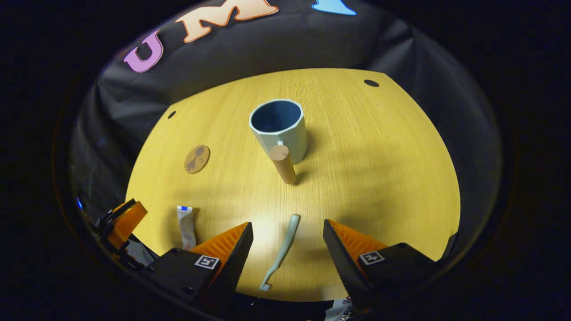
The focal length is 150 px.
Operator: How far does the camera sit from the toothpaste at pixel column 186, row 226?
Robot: About 0.200 m.
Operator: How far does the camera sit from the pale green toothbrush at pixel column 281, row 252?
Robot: About 0.176 m.
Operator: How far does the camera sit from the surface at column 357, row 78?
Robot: About 0.365 m.
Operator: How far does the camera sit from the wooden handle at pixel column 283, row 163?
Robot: About 0.158 m.
